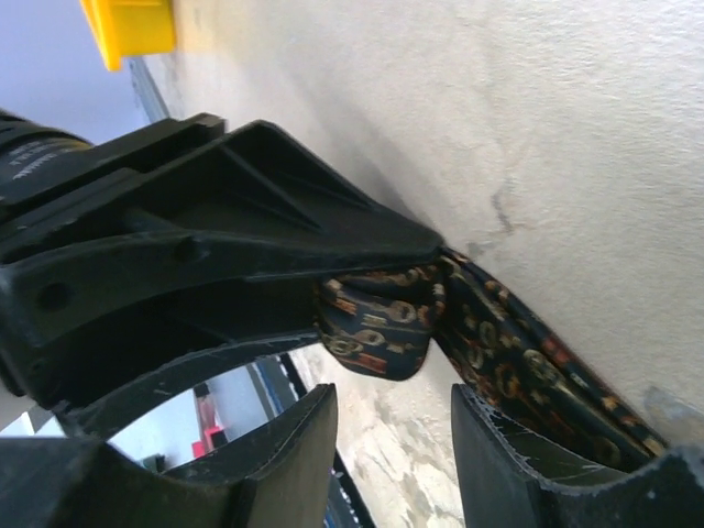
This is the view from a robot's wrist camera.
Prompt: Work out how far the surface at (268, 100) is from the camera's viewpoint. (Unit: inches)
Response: Depth: 11.4 inches.

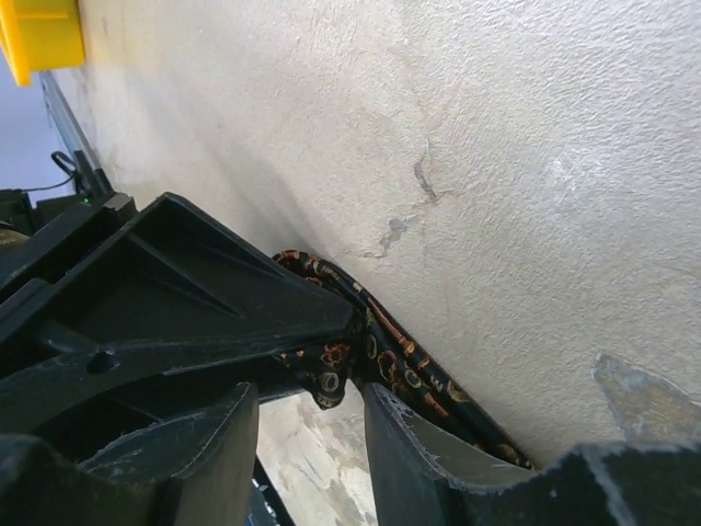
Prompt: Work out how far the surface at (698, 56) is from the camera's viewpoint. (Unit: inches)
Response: Depth: 3.1 inches.

